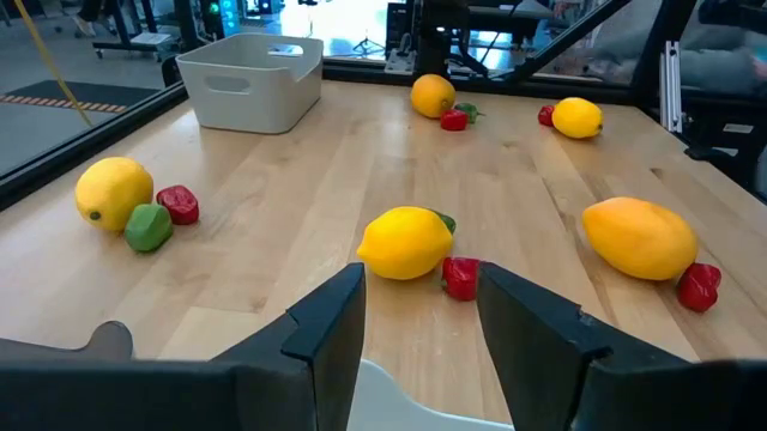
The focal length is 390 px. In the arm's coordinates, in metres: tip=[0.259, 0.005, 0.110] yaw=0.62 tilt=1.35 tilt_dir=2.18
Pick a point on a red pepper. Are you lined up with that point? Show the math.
Red pepper: pixel (176, 198)
Where the gripper would land if it went straight down: below the image
Error right in the image ≈ -0.182 m
Error up in the image ≈ 0.198 m
Image right, in the arm's axes = (cos(yaw), sin(yaw)) = (cos(0.62), sin(0.62)) = (0.814, 0.581)
Image up, in the arm's axes = (-sin(yaw), cos(yaw)) = (-0.581, 0.814)
Move = error right · image right + error up · image up = -0.182 · (0.814, 0.581) + 0.198 · (-0.581, 0.814) = (-0.263, 0.055) m
Target = tip + move = (0.259, 0.005) + (-0.263, 0.055) = (-0.004, 0.060) m
Length of the move = √((-0.263)² + 0.055²) = 0.269 m
Lined up (within 0.02 m)? 0.269 ≥ 0.02, so no
